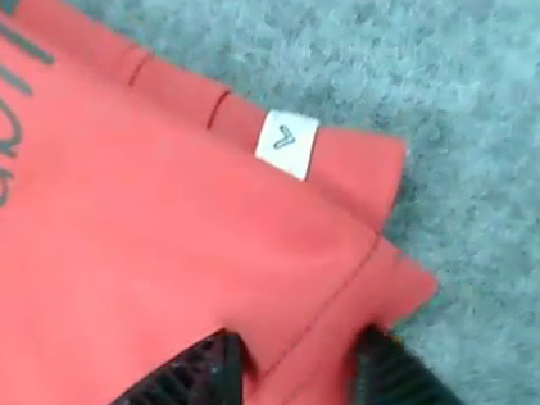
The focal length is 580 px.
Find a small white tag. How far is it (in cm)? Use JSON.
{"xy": [286, 144], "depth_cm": 12.4}
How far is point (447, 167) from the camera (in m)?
0.137
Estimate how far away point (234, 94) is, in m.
0.126
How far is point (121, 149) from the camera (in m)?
0.128
